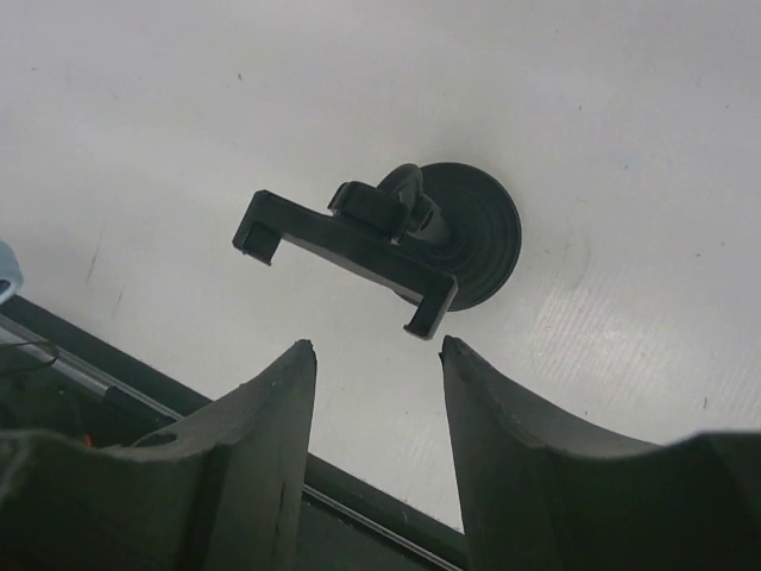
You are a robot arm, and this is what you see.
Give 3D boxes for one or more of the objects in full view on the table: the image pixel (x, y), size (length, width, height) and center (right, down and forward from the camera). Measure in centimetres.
1. black phone holder: [444, 237]; [9.5, 8.9, 21.2]; [3.3, -3.8, 25.2] cm

